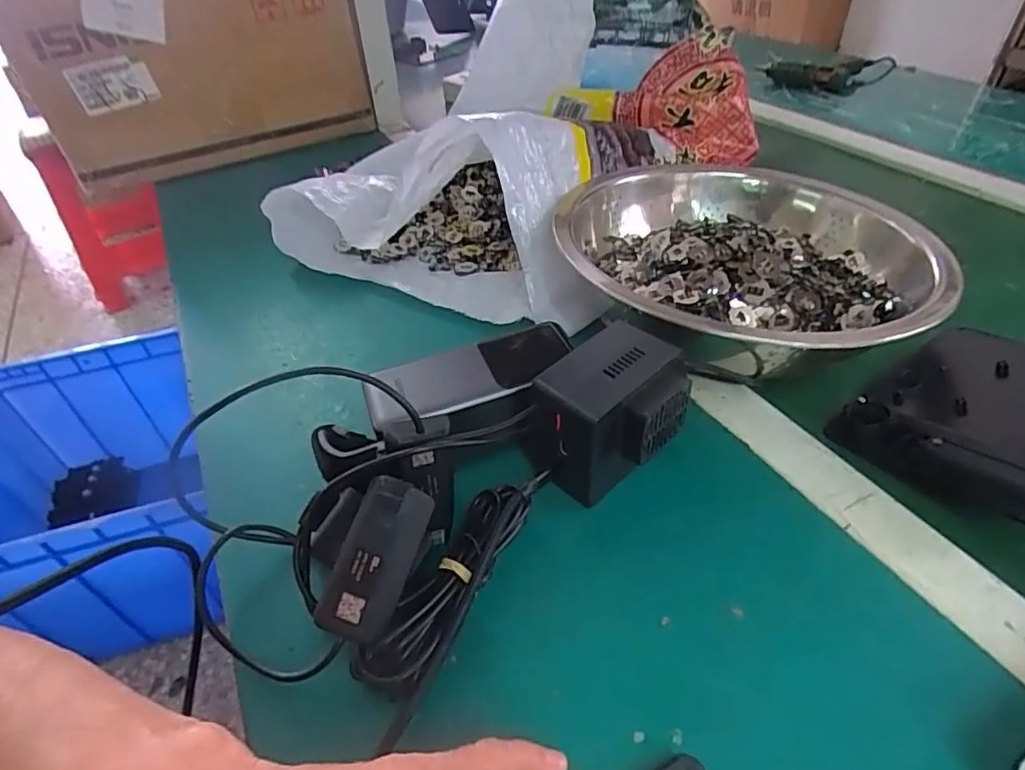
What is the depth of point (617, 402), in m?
0.285
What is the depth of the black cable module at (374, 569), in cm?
25.6
